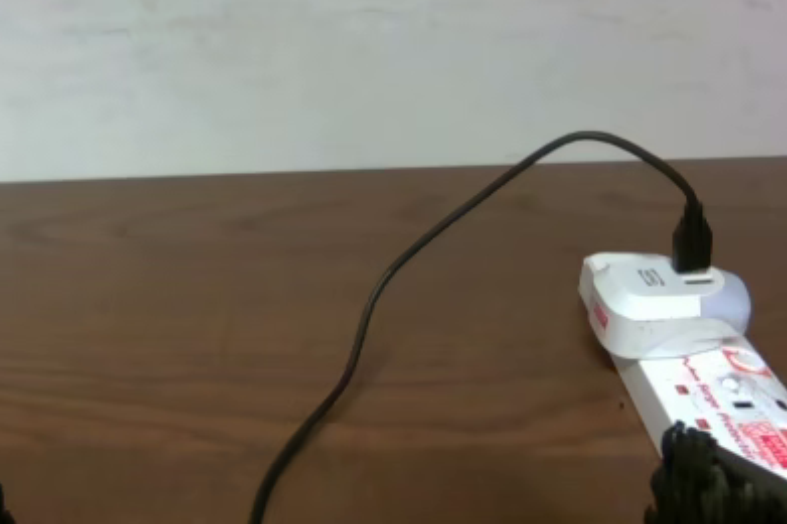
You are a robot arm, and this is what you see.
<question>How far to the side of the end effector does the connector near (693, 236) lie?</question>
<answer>18.4 centimetres to the right</answer>
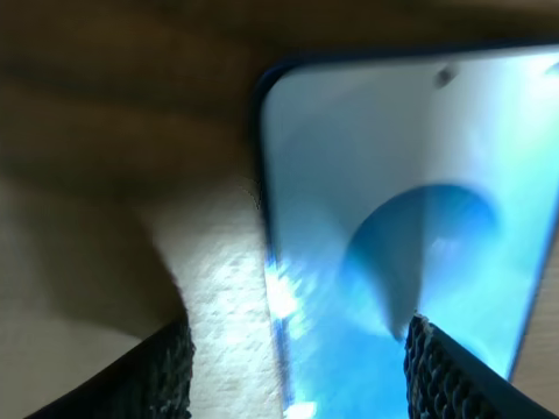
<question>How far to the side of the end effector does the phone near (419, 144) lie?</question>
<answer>2.6 centimetres to the right</answer>
